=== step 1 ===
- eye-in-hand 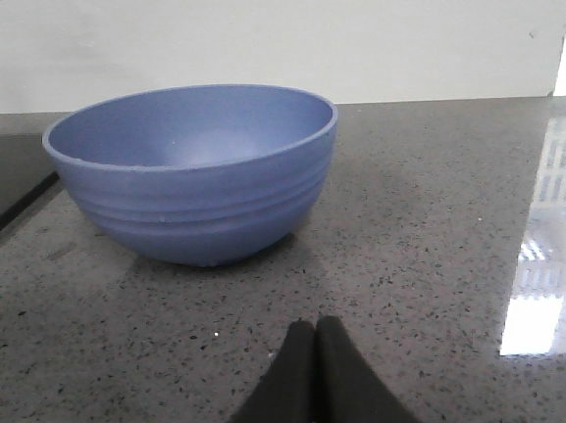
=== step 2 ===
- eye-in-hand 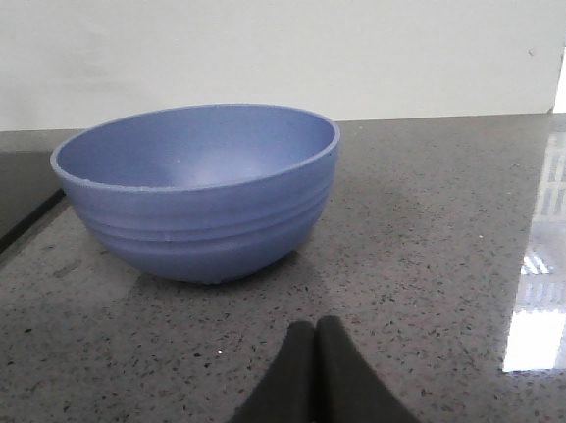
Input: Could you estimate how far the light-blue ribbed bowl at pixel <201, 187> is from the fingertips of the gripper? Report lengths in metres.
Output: Around 0.104 meters to the light-blue ribbed bowl at pixel <201, 187>.
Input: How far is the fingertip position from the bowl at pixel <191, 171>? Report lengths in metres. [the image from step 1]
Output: Something like 0.105 meters.
